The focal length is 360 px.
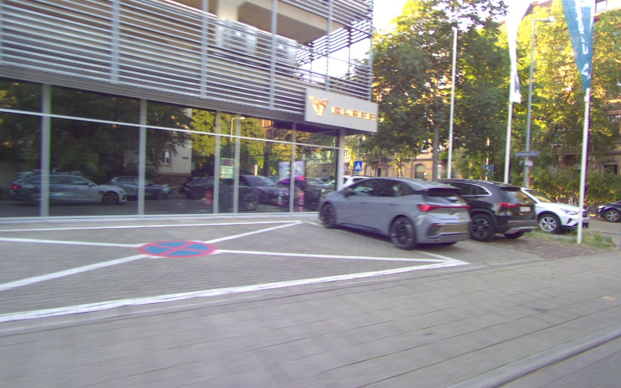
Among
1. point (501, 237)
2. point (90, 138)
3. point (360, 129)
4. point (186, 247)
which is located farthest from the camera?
point (90, 138)

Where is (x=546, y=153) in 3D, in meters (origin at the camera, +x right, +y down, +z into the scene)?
(19.16, -3.17, 29.73)

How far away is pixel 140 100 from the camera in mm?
9510

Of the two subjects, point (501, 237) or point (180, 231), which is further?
point (501, 237)

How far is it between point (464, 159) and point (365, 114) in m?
22.2

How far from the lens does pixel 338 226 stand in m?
10.3

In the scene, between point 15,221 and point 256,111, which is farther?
point 256,111

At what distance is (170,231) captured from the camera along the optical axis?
819 cm

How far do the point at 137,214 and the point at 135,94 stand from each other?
119 inches

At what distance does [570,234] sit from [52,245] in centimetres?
1312

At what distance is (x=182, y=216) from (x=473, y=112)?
1192 cm

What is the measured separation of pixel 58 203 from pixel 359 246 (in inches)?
280

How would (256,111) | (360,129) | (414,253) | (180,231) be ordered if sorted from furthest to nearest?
(360,129) → (256,111) → (180,231) → (414,253)

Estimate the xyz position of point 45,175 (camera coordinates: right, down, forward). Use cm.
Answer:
(-619, -43, 839)

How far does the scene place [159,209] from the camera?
9.92 m

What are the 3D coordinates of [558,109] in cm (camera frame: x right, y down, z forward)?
(1503, -494, 2222)

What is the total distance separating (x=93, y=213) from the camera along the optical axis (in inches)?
354

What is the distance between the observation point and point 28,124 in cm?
804

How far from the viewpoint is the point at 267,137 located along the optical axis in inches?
466

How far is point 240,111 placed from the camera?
1124cm

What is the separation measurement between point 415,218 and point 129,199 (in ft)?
23.8

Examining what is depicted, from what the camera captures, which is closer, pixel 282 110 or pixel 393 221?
pixel 393 221

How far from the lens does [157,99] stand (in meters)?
10.2
